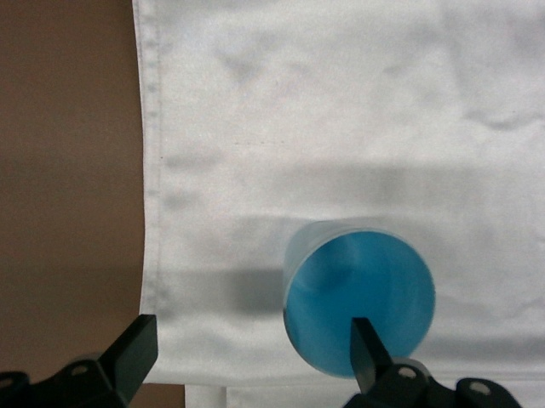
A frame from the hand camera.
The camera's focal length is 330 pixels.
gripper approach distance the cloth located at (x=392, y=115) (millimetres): 80
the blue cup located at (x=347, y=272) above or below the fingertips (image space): above
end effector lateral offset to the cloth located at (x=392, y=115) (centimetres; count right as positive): 9.4
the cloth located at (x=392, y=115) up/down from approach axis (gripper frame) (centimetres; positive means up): 12.1
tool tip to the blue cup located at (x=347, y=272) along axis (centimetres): 7.6
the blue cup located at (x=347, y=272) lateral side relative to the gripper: right
